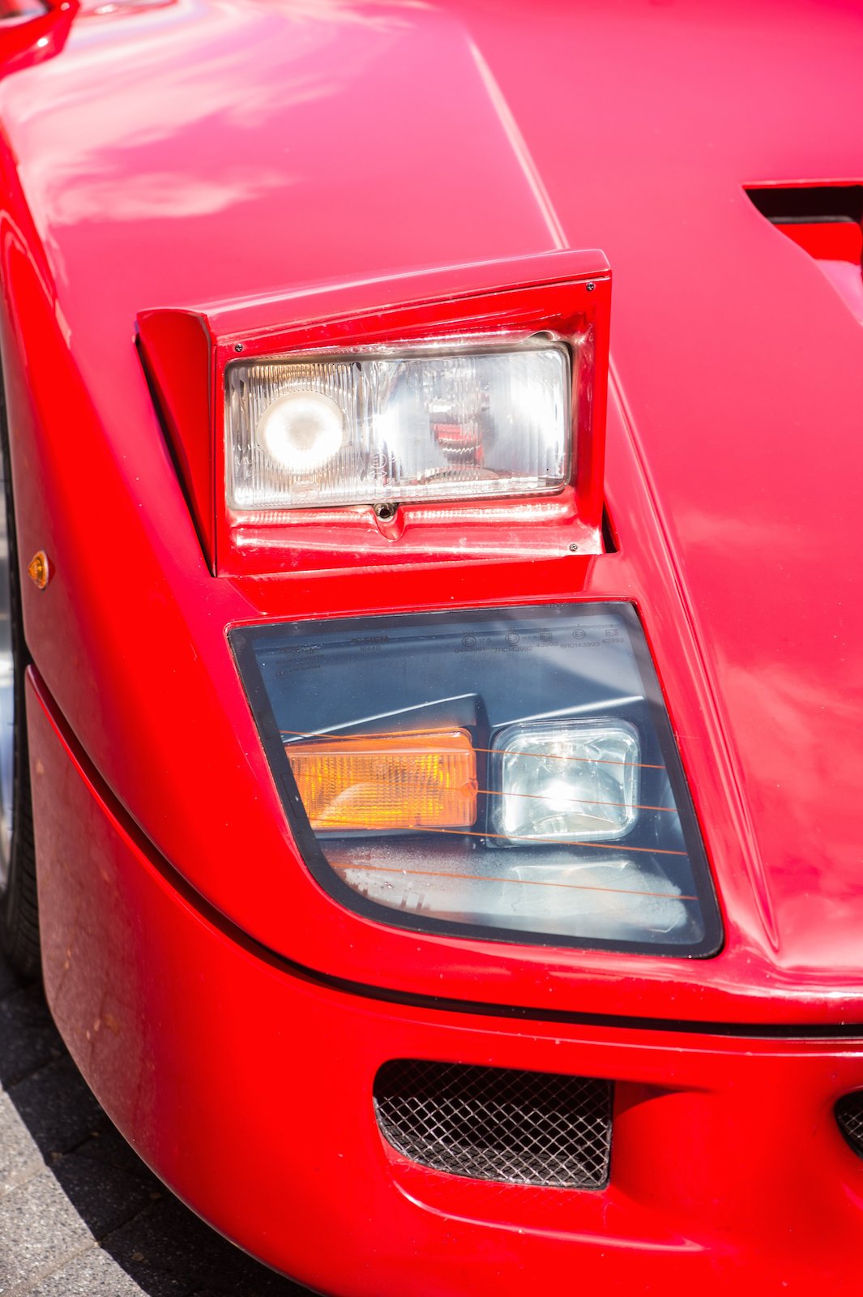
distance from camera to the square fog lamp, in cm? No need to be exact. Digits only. 139
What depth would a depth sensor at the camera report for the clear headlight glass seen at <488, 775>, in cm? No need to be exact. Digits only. 139
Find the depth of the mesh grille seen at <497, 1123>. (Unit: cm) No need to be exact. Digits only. 135
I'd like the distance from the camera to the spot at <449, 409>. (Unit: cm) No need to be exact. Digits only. 144
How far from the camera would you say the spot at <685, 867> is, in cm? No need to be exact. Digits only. 134
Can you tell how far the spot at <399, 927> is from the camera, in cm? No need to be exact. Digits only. 132
